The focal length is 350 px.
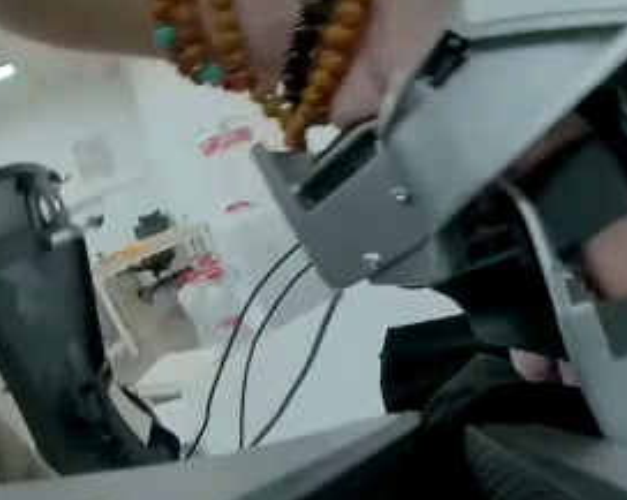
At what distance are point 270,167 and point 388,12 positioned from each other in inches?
2.74

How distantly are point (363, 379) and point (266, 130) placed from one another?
1.177 metres

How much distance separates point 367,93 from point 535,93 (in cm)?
6.8

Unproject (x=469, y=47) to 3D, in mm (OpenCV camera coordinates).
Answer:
(34, -49, 69)

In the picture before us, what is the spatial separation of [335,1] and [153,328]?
3618 millimetres

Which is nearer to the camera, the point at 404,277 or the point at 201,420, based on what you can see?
the point at 404,277

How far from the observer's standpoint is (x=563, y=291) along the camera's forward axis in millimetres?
79

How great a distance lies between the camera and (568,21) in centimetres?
4.9

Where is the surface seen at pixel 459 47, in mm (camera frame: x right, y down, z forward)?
(32, -49, 70)

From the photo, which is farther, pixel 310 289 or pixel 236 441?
pixel 310 289

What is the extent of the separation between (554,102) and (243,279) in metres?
1.324

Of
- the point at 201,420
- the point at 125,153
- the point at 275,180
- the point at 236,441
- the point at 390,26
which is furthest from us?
the point at 125,153

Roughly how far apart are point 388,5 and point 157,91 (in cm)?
333.6

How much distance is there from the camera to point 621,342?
0.066 meters

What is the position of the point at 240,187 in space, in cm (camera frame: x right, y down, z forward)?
(-27.3, -22.6, 133.4)

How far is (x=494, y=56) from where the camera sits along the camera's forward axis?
64 mm

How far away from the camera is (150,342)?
3.006 metres

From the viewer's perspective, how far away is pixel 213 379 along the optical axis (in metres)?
0.433

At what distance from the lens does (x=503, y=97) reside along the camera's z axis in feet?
0.212

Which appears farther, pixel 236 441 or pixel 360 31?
pixel 236 441

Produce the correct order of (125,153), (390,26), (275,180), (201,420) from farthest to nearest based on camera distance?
1. (125,153)
2. (201,420)
3. (275,180)
4. (390,26)

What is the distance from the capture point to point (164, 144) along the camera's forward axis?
3.259m

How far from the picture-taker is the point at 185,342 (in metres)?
2.795
